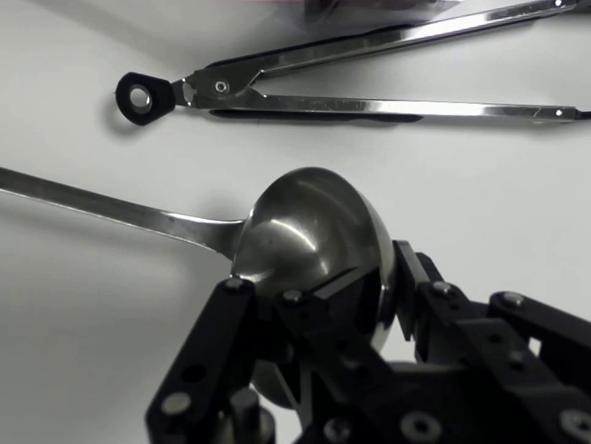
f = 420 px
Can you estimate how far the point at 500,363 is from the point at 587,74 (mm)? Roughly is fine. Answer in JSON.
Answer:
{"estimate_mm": 270}
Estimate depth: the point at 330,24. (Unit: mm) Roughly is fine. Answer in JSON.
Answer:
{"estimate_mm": 239}
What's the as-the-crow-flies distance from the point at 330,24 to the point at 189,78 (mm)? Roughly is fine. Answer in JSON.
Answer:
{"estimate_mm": 87}
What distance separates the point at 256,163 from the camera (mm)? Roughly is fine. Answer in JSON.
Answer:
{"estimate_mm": 246}
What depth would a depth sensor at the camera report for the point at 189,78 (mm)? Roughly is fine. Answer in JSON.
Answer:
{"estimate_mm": 218}
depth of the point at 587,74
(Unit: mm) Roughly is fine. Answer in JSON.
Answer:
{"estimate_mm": 273}
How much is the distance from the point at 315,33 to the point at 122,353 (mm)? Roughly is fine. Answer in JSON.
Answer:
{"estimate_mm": 216}
